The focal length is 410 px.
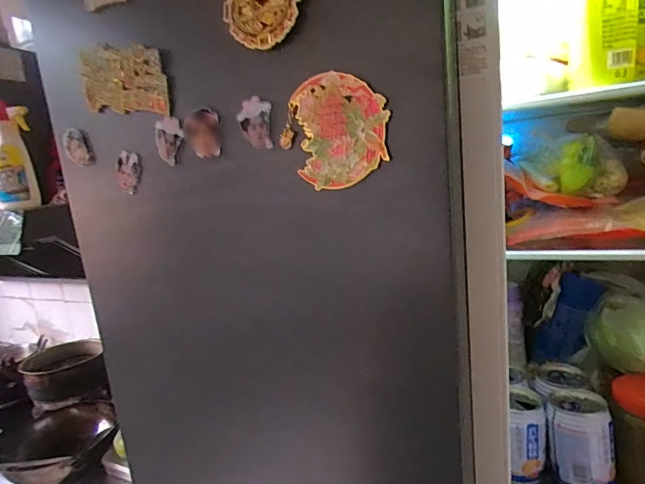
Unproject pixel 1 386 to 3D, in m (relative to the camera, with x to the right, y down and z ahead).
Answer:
(-1.080, 0.487, 1.396)

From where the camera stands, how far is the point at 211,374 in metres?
0.56

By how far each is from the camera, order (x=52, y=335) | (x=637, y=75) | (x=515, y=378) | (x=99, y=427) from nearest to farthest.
(x=637, y=75) → (x=515, y=378) → (x=99, y=427) → (x=52, y=335)

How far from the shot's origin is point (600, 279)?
0.61m

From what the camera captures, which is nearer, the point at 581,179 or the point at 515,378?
the point at 581,179

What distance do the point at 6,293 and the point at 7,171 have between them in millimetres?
814

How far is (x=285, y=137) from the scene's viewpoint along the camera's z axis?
1.000 ft

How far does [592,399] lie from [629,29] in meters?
0.39

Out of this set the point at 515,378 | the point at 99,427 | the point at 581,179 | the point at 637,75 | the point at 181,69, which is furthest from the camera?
the point at 99,427

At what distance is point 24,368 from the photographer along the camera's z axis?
1217 mm

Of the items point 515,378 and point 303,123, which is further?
point 515,378

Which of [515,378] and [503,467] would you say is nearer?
[503,467]

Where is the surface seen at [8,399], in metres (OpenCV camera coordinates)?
(-1.068, 0.535, 1.410)

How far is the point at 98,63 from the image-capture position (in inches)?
15.10

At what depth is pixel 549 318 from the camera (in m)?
0.64

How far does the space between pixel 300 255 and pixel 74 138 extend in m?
0.30

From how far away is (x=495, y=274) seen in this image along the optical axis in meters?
0.35

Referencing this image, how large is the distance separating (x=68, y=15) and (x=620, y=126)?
26.57 inches

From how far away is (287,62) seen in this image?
29.9 cm

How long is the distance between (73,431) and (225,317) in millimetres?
922

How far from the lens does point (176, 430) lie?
54.8 cm

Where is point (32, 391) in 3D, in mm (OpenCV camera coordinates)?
(-849, 438, 1211)

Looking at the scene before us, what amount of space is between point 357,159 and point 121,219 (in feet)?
0.93
